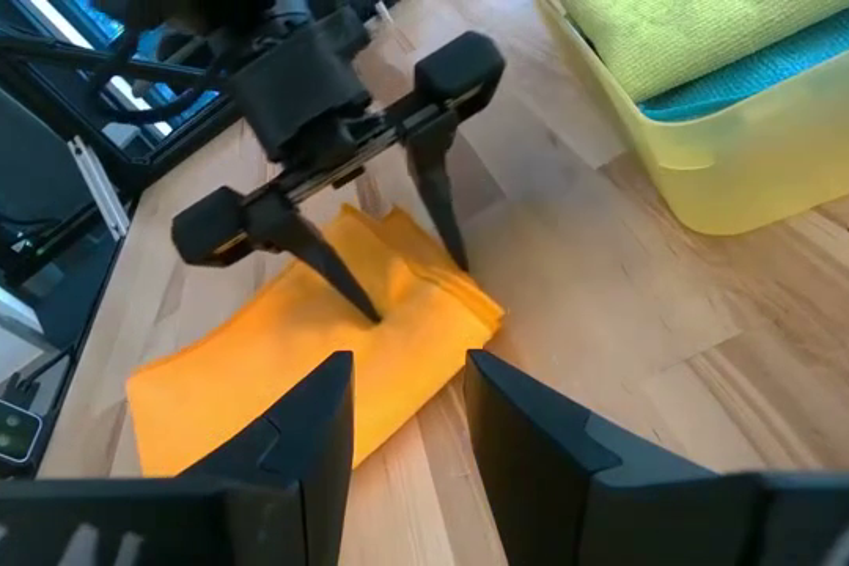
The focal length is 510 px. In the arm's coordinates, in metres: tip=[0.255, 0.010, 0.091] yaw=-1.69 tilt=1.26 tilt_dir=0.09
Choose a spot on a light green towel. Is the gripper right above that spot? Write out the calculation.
Light green towel: at (690, 46)
Spot straight below the gripper: (567, 543)
Gap right in the image ≈ 0.127 m
Gap up in the image ≈ 0.185 m
Image right, in the arm's axes = (cos(yaw), sin(yaw)) = (cos(-1.69), sin(-1.69)) = (-0.119, -0.993)
Image up, in the arm's axes = (-sin(yaw), cos(yaw)) = (0.993, -0.119)
Move = gap right × image right + gap up × image up = 0.127 × (-0.119, -0.993) + 0.185 × (0.993, -0.119) = (0.169, -0.148) m
Goal = tip + move = (0.255, 0.010) + (0.169, -0.148) = (0.424, -0.138) m
Distance to move = √(0.169² + (-0.148)²) = 0.225 m
Lined up (within 0.02 m)? 0.225 ≥ 0.02, so no
